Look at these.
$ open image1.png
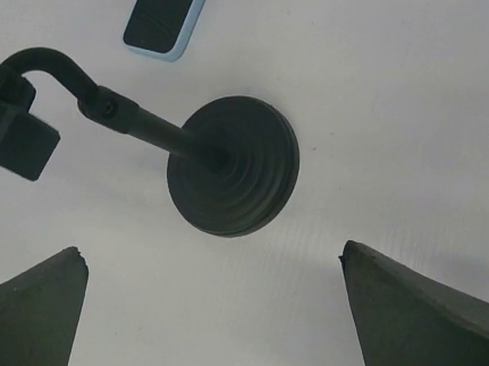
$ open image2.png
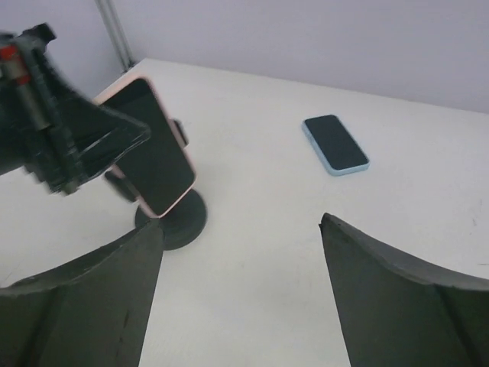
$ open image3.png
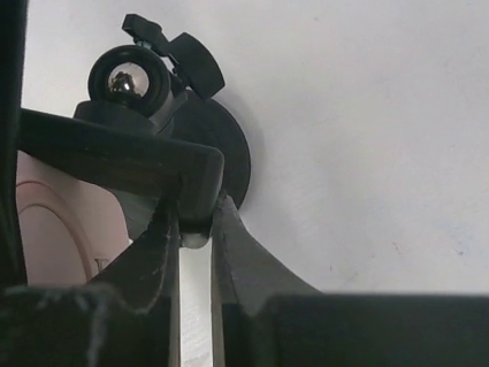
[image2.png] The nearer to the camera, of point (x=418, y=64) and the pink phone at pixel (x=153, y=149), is the pink phone at pixel (x=153, y=149).
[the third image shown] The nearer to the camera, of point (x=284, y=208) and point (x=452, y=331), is point (x=452, y=331).
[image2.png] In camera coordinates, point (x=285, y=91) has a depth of 26.7 inches.
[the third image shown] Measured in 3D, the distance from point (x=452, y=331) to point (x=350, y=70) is 12.0 inches.
